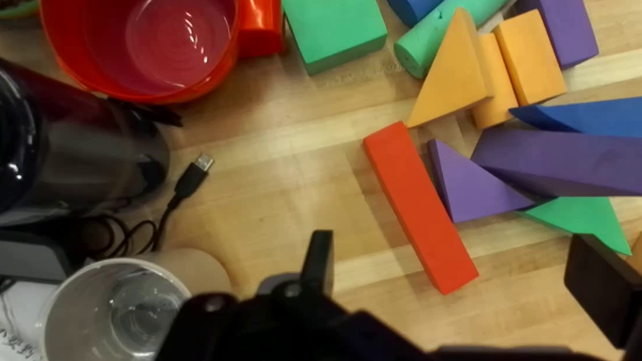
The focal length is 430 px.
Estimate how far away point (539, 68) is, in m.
0.370
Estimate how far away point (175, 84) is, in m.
0.375
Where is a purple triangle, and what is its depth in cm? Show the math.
Pixel: (481, 192)
Opposite edges: (451, 219), (484, 169)
Span in pixels = √((484 − 451)² + (219 − 169)²) = 60 px
Actual span ≈ 5.1 cm
Distance from the camera = focal length × actual span ÷ span in pixels = 430 × 5.1 ÷ 60 = 36.5 cm
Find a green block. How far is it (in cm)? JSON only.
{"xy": [335, 27], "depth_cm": 35.7}
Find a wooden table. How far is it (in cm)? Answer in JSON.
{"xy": [279, 172], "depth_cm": 39.3}
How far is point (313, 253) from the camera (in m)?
0.136
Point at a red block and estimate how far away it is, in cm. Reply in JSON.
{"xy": [420, 206], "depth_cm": 36.4}
